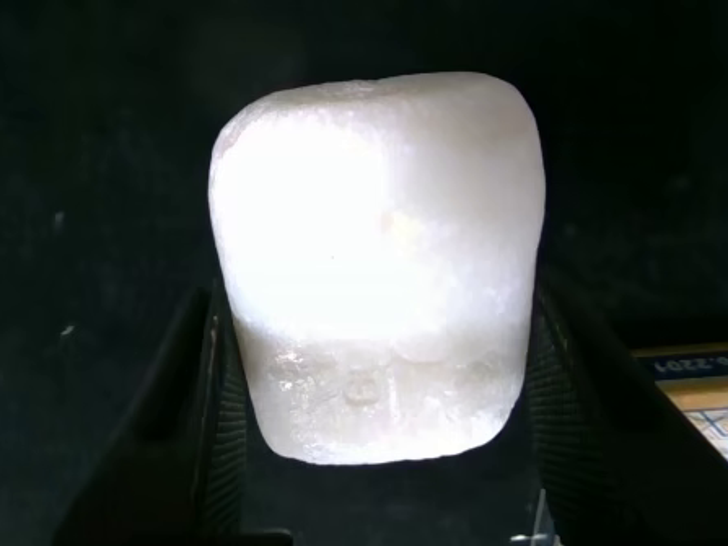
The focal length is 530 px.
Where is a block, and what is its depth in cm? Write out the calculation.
Pixel: (375, 268)
Edges: (225, 286), (536, 255)
Size in the image = √((536 - 225)² + (286 - 255)²) = 313 px
Actual size ≈ 6.2 cm
Depth = focal length × actual size / size in the image = 530 × 6.2 / 313 = 10.5 cm
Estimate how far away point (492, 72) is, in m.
0.099
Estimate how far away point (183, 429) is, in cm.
8.6
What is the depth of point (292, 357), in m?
0.110
